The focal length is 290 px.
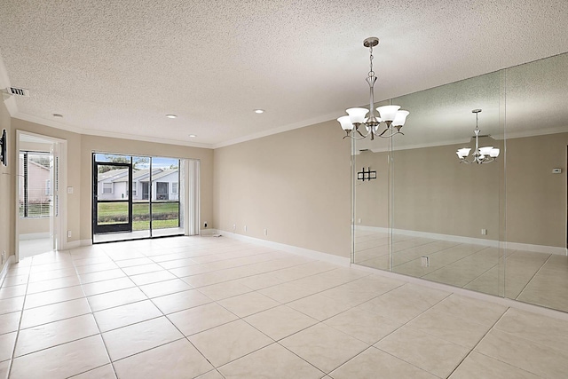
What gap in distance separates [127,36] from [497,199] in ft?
13.4

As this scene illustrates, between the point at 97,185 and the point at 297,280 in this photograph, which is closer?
the point at 297,280

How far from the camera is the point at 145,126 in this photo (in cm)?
588

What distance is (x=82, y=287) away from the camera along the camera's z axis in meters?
3.60

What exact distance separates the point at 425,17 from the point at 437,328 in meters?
2.61

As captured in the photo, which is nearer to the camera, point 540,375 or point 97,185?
point 540,375

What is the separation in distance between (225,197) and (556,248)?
20.9 feet

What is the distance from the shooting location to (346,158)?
4656mm

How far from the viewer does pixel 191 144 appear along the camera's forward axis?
7672mm

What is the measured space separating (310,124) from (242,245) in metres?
3.02

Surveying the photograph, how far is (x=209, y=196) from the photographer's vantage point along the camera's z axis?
8.08 metres

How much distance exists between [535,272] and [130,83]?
5092mm

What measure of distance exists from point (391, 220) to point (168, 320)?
10.4 feet

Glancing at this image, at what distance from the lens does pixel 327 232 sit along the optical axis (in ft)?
16.3

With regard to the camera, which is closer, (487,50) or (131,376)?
(131,376)

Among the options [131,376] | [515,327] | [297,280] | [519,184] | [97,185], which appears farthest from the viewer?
[97,185]

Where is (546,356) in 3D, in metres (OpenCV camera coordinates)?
(1.96, 1.25, 2.15)

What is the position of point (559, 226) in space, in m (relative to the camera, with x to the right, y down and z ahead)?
(2.80, 0.38, 2.92)

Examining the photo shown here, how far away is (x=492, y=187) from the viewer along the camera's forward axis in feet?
10.8

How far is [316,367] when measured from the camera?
6.61 feet

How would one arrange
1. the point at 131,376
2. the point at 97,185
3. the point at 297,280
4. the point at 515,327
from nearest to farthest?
the point at 131,376
the point at 515,327
the point at 297,280
the point at 97,185

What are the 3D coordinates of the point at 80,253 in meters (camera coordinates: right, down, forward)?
(-3.86, 1.21, 5.46)

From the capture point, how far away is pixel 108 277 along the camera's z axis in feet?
13.2
